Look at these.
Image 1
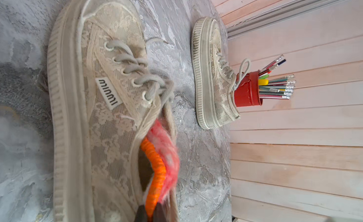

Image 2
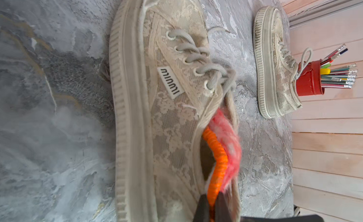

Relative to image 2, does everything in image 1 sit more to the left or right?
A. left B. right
A. left
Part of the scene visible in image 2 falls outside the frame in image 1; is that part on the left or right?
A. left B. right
A. left
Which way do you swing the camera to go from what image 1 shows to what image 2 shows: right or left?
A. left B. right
A. left
